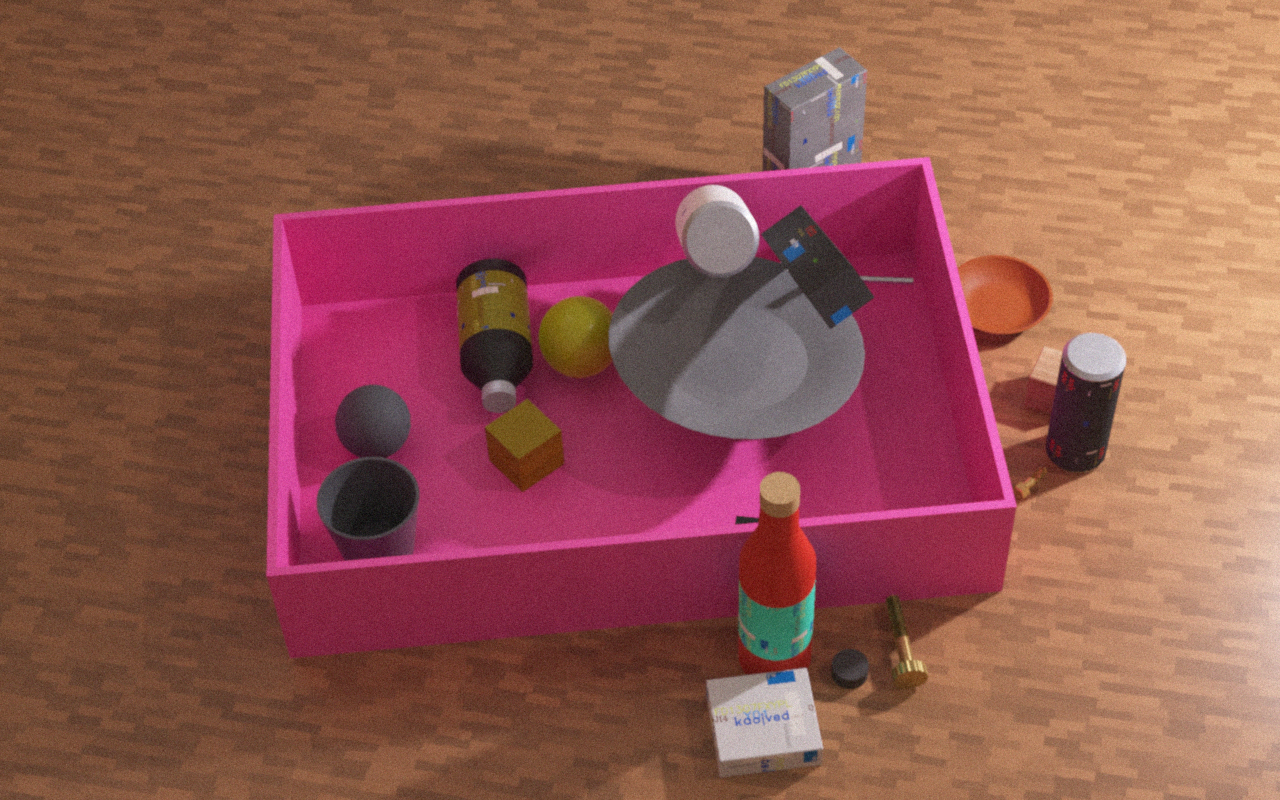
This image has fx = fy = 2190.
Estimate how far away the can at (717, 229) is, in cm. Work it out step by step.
Actual size ≈ 6.4 cm
Opposite edges: (683, 247), (750, 214)
Size in the image = √((750 − 683)² + (247 − 214)²) = 75 px
Distance = focal length × actual size ÷ size in the image = 2190 × 6.4 ÷ 75 = 186.9 cm
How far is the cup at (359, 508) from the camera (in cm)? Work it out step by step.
Actual size ≈ 8.5 cm
Opposite edges: (318, 512), (418, 503)
Size in the image = √((418 − 318)² + (512 − 503)²) = 100 px
Distance = focal length × actual size ÷ size in the image = 2190 × 8.5 ÷ 100 = 186.2 cm
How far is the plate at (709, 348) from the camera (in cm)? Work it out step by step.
Actual size ≈ 22.4 cm
Opposite edges: (609, 348), (863, 348)
Size in the image = 863 − 609 = 254 px
Distance = focal length × actual size ÷ size in the image = 2190 × 22.4 ÷ 254 = 193.1 cm
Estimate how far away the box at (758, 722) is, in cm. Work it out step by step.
Actual size ≈ 8.3 cm
Opposite edges: (712, 729), (815, 715)
Size in the image = √((815 − 712)² + (729 − 715)²) = 104 px
Distance = focal length × actual size ÷ size in the image = 2190 × 8.3 ÷ 104 = 174.8 cm
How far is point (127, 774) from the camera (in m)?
1.763
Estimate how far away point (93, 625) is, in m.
1.855
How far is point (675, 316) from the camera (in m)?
1.957
